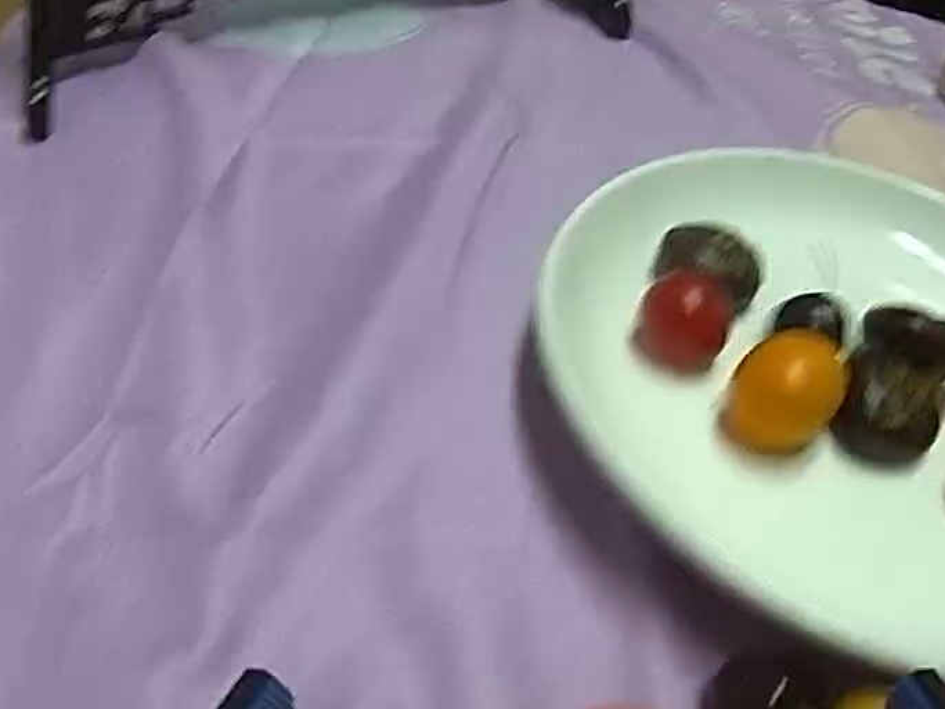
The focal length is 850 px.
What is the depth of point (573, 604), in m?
0.234
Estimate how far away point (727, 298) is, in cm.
28.7
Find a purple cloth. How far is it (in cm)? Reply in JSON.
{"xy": [173, 396], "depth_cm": 25.8}
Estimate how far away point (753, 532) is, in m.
0.251
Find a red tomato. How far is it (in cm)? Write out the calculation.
Location: (681, 327)
Edges: (669, 367), (698, 272)
Size in the image = sqrt((698 - 669)^2 + (367 - 272)^2) = 99 px
Physical size ≈ 3.4 cm
Depth = focal length * physical size / size in the image = 850 * 3.4 / 99 = 29.2 cm
